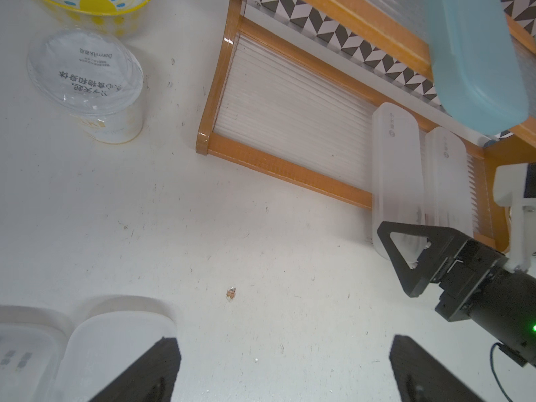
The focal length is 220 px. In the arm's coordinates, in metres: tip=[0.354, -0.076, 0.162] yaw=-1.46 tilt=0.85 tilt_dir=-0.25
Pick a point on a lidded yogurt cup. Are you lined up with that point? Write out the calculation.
Lidded yogurt cup: pixel (89, 87)
Spot straight below the gripper: (216, 310)
Gap right in the image ≈ -0.117 m
Gap up in the image ≈ 0.159 m
Image right, in the arm's axes = (cos(yaw), sin(yaw)) = (cos(-1.46), sin(-1.46)) = (0.111, -0.994)
Image up, in the arm's axes = (-sin(yaw), cos(yaw)) = (0.994, 0.111)
Move = gap right × image right + gap up × image up = -0.117 × (0.111, -0.994) + 0.159 × (0.994, 0.111) = (0.145, 0.134) m
New position = tip + move = (0.354, -0.076) + (0.145, 0.134) = (0.499, 0.058) m
Length of the move = √(0.145² + 0.134²) = 0.197 m
Lined up (within 0.02 m)? 0.197 ≥ 0.02, so no
